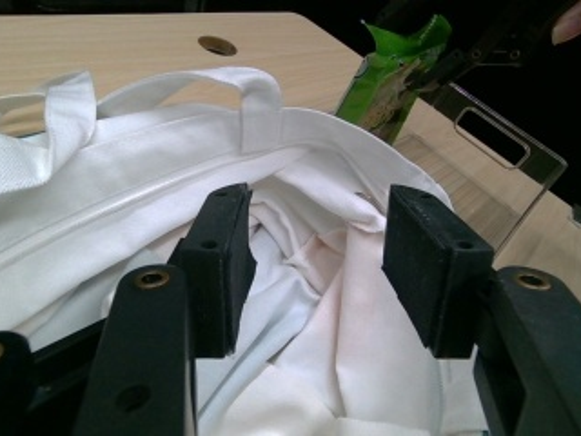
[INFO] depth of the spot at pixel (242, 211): 10 cm
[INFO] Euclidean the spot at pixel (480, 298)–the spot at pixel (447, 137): 45 cm
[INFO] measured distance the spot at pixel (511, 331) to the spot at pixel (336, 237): 20 cm
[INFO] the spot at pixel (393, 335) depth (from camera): 23 cm
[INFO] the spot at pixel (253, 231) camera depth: 28 cm
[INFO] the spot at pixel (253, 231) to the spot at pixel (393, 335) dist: 11 cm
